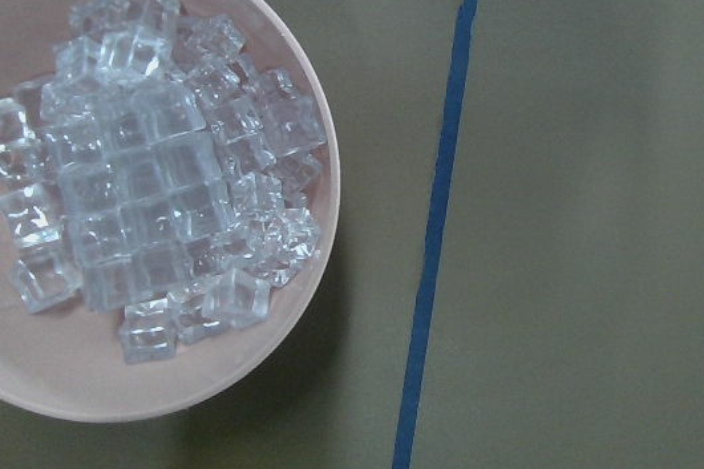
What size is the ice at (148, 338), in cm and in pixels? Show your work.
Actual span ≈ 2.8 cm
Opposite edges: (140, 303), (153, 358)
Span in the image = √((153 − 140)² + (358 − 303)²) = 57 px
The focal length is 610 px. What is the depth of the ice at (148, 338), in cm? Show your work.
Distance from the camera = focal length × actual span / span in the image = 610 × 2.8 / 57 = 30.0 cm
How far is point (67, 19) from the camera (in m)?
0.294
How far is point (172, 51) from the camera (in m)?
0.291
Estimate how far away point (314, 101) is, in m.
0.260
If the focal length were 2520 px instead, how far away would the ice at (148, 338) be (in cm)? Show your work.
Distance from the camera = focal length × actual span / span in the image = 2520 × 2.8 / 57 = 123.8 cm
